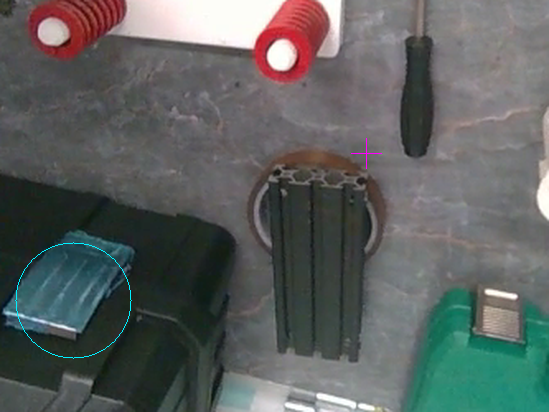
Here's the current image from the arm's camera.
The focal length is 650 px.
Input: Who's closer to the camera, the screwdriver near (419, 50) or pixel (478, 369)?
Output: the screwdriver near (419, 50)
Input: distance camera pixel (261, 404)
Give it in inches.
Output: 23.2 in
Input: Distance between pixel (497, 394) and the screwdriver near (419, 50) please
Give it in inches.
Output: 9.2 in
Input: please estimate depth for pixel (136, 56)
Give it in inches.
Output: 16.1 in
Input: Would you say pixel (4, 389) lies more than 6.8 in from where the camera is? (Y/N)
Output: Y
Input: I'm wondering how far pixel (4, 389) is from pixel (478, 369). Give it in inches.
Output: 11.0 in
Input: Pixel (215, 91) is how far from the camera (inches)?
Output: 16.1 in
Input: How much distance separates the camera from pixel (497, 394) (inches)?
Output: 16.9 in
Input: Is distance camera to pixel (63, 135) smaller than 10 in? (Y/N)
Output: N
